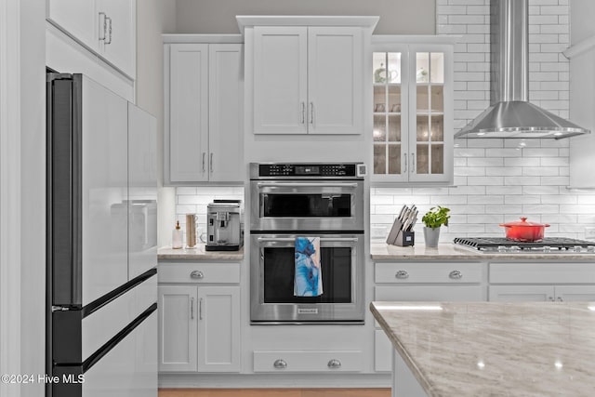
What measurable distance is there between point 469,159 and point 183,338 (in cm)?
261

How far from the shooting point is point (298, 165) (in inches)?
132

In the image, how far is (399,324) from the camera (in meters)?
1.48

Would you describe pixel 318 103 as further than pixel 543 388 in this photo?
Yes

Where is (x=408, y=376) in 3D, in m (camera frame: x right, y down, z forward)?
(0.34, 0.55, 1.54)

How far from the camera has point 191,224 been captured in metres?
3.66

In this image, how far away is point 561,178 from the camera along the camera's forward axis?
13.3 ft

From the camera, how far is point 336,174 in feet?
11.1

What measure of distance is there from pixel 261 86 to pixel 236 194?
0.96m

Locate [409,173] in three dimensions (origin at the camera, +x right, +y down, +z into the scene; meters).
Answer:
(0.83, -0.19, 3.68)

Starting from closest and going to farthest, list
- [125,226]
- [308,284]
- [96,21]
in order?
[125,226]
[96,21]
[308,284]

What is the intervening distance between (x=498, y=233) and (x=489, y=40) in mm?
1572

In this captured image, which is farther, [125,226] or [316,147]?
[316,147]

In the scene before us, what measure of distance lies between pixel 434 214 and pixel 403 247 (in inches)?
13.7

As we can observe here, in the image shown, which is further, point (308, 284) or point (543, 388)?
point (308, 284)

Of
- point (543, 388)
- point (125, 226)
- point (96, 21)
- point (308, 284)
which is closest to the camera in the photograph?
point (543, 388)

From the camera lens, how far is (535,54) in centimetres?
404

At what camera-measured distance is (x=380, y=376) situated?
3420 millimetres

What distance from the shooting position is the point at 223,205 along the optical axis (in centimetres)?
346

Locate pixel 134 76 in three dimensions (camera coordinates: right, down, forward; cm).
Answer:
(-96, -72, 292)

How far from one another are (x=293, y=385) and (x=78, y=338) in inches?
86.8

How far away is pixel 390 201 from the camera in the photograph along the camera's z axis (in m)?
4.00

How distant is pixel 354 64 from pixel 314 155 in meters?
0.68
